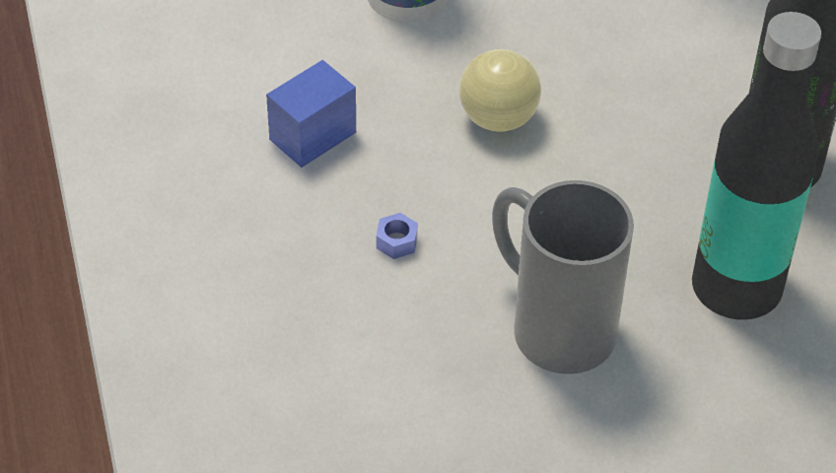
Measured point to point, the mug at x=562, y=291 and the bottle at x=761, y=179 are 0.4 ft apart.
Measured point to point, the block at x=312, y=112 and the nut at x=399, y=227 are 0.3 ft apart.
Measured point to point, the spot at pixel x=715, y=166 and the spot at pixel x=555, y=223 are 0.3 ft apart.
